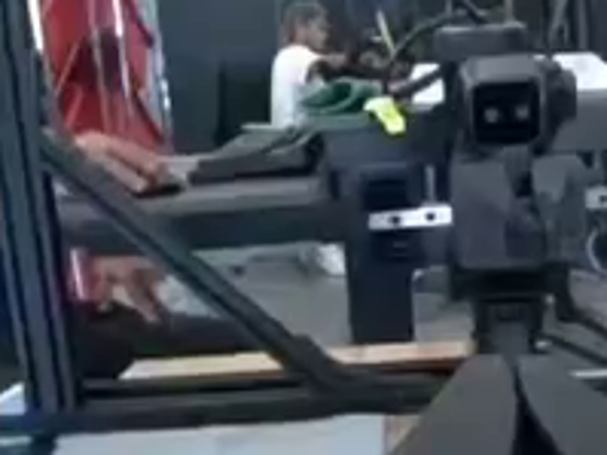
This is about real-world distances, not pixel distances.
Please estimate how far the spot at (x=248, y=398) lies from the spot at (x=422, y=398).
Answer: 0.135 m
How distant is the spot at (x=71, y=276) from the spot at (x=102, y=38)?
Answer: 2.510 m
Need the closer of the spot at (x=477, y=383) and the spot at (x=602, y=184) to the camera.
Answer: The spot at (x=477, y=383)
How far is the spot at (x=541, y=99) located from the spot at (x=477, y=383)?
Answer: 0.485 m
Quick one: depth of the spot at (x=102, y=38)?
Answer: 3.168 m
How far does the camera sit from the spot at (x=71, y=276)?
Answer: 0.778 m
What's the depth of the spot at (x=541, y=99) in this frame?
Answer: 0.557 m
